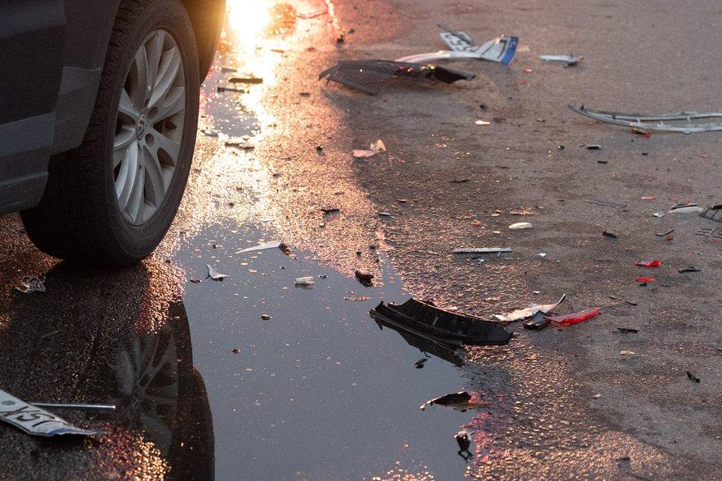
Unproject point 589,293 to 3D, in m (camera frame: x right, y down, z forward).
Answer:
(0.64, 0.15, 5.33)

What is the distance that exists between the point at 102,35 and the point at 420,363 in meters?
1.16

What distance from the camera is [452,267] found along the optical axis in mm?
5516

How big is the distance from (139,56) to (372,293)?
0.91 meters

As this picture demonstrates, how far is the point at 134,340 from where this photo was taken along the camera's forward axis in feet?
16.0

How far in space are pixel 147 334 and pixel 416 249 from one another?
105 centimetres

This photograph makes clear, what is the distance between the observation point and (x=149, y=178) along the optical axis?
18.1 feet

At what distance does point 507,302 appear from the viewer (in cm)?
523

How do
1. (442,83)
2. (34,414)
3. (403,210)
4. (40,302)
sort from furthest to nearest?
(442,83), (403,210), (40,302), (34,414)

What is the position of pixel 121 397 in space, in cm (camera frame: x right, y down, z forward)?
(-55, 36, 451)

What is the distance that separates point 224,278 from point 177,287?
16 centimetres

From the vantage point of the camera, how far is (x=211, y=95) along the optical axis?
756cm

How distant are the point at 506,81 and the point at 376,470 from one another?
4027mm

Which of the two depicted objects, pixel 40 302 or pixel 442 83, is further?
pixel 442 83

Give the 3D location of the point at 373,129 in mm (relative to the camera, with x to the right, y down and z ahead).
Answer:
(48, -410, 7102)

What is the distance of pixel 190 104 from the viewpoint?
571cm

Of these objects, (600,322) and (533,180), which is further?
(533,180)

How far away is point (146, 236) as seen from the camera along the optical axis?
545cm

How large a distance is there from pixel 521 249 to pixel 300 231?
680 mm

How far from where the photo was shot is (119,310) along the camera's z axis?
16.7ft

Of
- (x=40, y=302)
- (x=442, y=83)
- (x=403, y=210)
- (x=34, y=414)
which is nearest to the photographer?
(x=34, y=414)

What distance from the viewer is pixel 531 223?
19.6ft

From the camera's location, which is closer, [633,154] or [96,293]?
[96,293]
